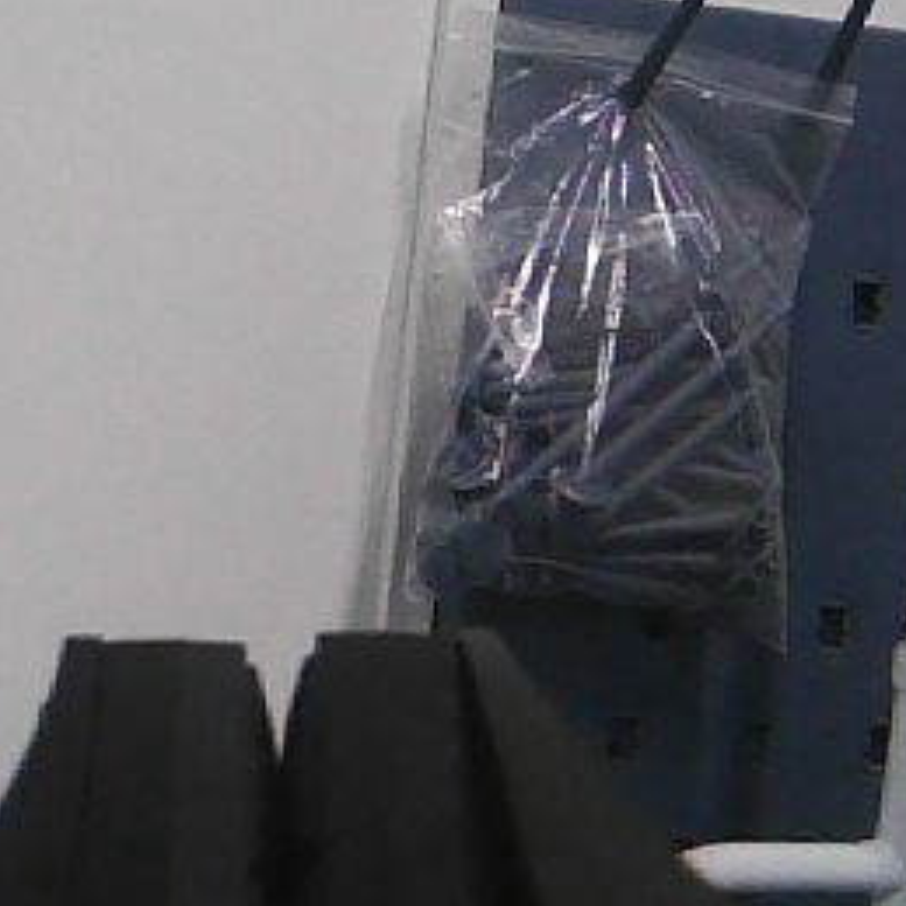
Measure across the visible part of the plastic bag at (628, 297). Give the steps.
Physical span ≈ 23.3 cm
Endpoints: (589, 597), (656, 87)
Apparent span = √((656 - 589)² + (597 - 87)²) = 514 px
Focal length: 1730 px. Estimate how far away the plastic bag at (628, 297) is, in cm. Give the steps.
Distance = focal length × physical span / apparent span = 1730 × 23.3 / 514 = 78.4 cm
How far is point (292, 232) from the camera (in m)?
0.797
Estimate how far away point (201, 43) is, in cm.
78.0
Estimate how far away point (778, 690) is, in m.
0.842
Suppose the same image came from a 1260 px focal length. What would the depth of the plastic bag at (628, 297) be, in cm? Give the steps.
Distance = focal length × physical span / apparent span = 1260 × 23.3 / 514 = 57.1 cm
